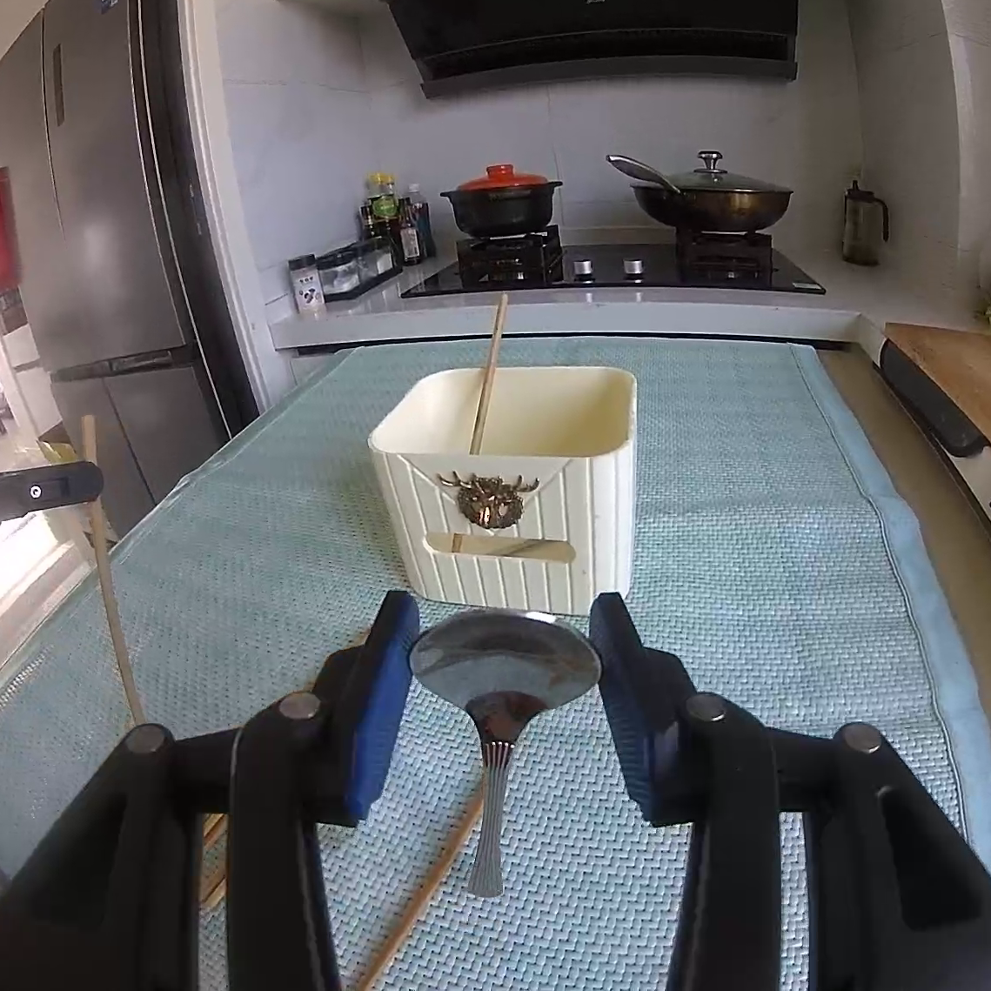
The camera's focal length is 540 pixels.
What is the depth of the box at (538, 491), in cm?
32.7
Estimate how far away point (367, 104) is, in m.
1.168
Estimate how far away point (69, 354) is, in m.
1.121
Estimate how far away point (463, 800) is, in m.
0.243
